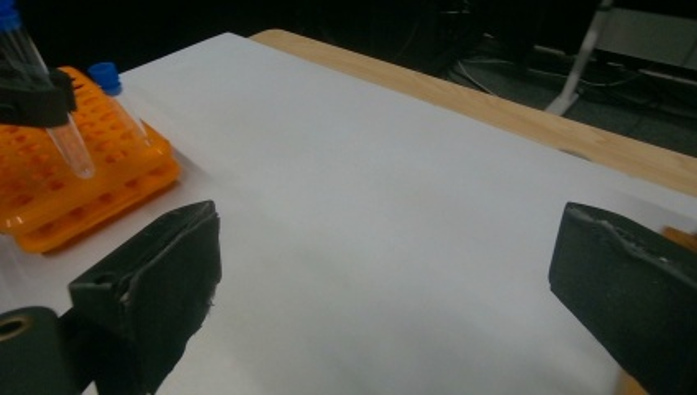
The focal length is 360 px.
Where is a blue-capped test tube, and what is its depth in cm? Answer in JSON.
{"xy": [102, 71], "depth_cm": 24.6}
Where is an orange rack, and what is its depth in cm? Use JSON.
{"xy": [55, 203], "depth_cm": 25.2}
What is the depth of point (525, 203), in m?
0.298
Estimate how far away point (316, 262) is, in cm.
26.4
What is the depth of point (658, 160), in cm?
36.0
